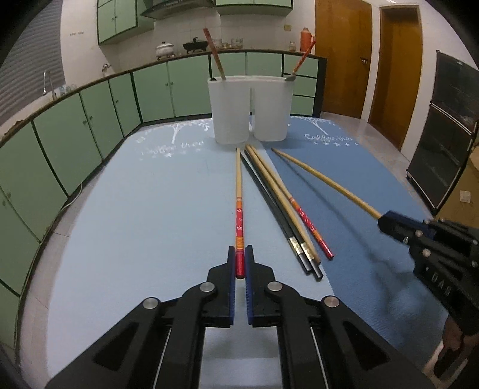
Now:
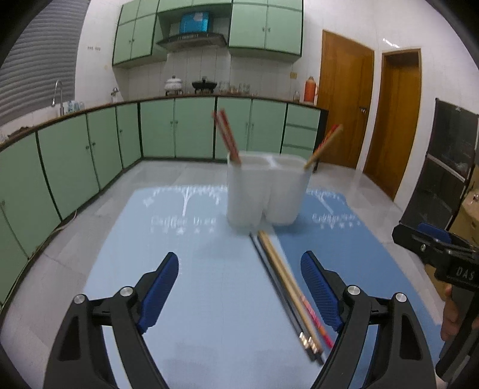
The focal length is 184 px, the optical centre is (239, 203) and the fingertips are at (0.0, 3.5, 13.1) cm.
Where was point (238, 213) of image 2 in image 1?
[225, 131]
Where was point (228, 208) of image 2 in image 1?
[214, 128]
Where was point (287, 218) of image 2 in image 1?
[276, 134]
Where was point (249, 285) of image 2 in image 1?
[233, 189]
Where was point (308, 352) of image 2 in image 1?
[302, 259]
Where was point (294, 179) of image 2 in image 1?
[276, 89]
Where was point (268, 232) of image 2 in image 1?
[256, 146]
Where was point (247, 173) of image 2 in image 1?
[230, 85]
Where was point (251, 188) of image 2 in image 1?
[232, 102]
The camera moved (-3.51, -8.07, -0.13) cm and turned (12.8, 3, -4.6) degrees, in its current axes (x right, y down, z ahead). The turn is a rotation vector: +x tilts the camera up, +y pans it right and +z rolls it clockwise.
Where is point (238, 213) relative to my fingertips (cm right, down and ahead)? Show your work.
Match in image 1: (225, 131)
Lens distortion: too large to triangulate
Depth ≈ 33.3 cm
Right of the camera = (x - centre x) × depth / focal length = (238 - 239) × 33.3 / 184 = -0.2 cm
Down from the camera = (y - centre y) × depth / focal length = (213 - 203) × 33.3 / 184 = 1.8 cm
From the fingertips = (right, down, depth) - fingertips = (-0.2, 1.8, 33.3) - (0.0, 3.5, 13.1) = (-0.2, -1.7, 20.2) cm
Is that point where the fingertips would close? no
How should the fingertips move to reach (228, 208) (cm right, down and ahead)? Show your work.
Match in image 1: (214, 128)
Lens distortion: too large to triangulate
Depth ≈ 34.2 cm
Right of the camera = (x - centre x) × depth / focal length = (228 - 239) × 34.2 / 184 = -2.0 cm
Down from the camera = (y - centre y) × depth / focal length = (208 - 203) × 34.2 / 184 = 0.9 cm
From the fingertips = (right, down, depth) - fingertips = (-2.0, 0.9, 34.2) - (0.0, 3.5, 13.1) = (-2.0, -2.6, 21.1) cm
Is that point where the fingertips would close? no
